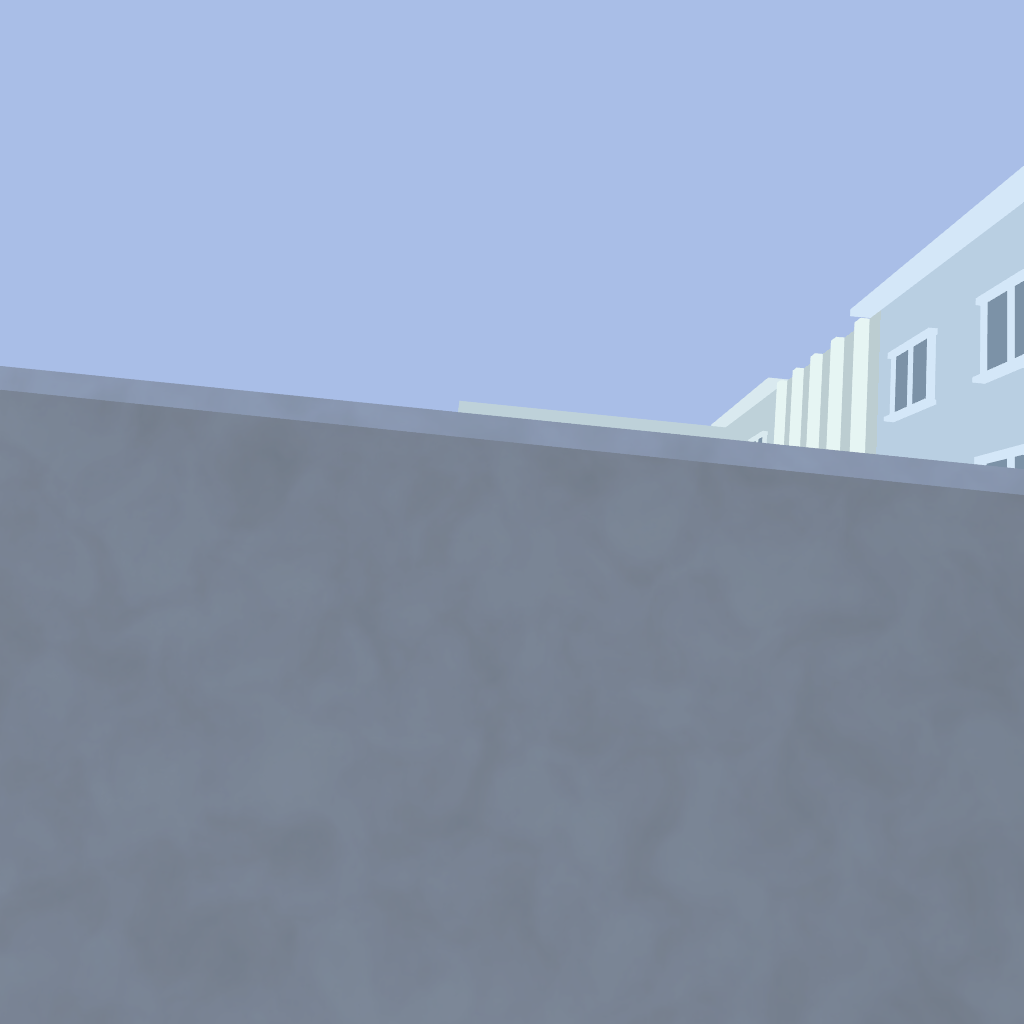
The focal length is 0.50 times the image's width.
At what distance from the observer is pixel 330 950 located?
186.7cm

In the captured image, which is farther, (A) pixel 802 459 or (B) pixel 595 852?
(A) pixel 802 459

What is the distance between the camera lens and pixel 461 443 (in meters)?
2.08

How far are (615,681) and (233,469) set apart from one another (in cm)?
169.5

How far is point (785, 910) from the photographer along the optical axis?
1.84 m

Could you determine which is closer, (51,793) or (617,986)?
(617,986)

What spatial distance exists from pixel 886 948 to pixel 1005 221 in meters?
11.29

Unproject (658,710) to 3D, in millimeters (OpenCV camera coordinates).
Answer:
(538, 728, 1933)

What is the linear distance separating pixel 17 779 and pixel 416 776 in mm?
1501

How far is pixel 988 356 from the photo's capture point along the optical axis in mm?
8467

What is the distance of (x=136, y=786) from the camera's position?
6.414 feet

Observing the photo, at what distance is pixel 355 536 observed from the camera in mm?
2045

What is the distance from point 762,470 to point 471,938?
6.583 feet

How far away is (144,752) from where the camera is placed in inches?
77.52

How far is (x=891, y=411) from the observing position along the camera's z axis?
10620 mm

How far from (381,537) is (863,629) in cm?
183.8

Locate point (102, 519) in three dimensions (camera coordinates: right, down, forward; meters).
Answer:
(-1.620, 0.030, 2.083)

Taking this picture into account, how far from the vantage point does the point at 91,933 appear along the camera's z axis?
6.224 feet

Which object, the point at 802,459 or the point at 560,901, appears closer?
the point at 560,901

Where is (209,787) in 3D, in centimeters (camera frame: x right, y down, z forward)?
(-111.8, 101.8, 194.7)

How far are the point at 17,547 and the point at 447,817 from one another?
198.0 cm
